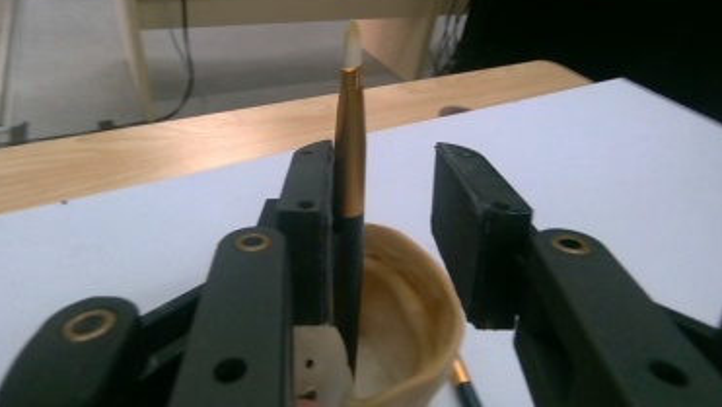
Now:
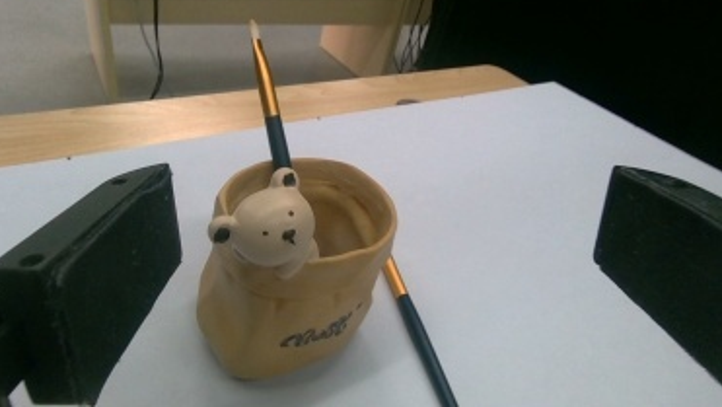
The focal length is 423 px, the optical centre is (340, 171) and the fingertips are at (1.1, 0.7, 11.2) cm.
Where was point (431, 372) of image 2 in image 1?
out of view
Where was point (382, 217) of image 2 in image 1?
[440, 306]
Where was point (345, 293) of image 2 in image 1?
out of view
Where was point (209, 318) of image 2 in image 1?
out of view
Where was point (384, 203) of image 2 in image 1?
[441, 287]
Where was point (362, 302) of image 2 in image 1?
out of view
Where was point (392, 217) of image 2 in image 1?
[454, 311]
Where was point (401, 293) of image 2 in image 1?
[462, 380]
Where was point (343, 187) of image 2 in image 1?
[385, 258]
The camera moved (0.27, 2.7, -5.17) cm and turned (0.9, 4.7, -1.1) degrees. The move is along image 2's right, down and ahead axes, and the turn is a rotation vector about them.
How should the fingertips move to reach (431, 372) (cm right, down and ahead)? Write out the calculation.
Match in image 1: out of view, so can't triangulate
Depth: about 20.6 cm
Right of the camera = (x - centre x) * depth / focal length = (431 - 340) * 20.6 / 423 = 4.4 cm
Down from the camera = (y - centre y) * depth / focal length = (372 - 171) * 20.6 / 423 = 9.8 cm
Offset = (right, down, depth) - fingertips = (4.4, 9.8, 20.6) - (1.1, 0.7, 11.2) = (3.3, 9.1, 9.4) cm
Between the fingers? no
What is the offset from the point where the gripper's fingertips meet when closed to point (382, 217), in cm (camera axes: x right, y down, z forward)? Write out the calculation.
Match in image 1: (440, 306)
Lens distortion: small
Without the rotation = (440, 306) rotated by (-0.9, -4.7, 1.1) degrees = (402, 313)
Disparity in y = 313 - 217 = 96 px
Pixels from centre = 313 - 171 = 142 px
Depth = (focal length * move down - pixels from centre * move ahead) / disparity = (423 * 2.7 - 142 * (-5.17)) / 96 = (1142.1 - (-734.14)) / 96 = 1876.24 / 96 = 19.5 cm
Right of the camera = (x - centre x) * depth / focal length = (382 - 340) * 19.5 / 423 = 1.9 cm
Down from the camera = (y - centre y) * depth / focal length = (217 - 171) * 19.5 / 423 = 2.1 cm
Offset = (right, down, depth) - fingertips = (1.9, 2.1, 19.5) - (1.1, 0.7, 11.2) = (0.8, 1.4, 8.3) cm
Between the fingers? no
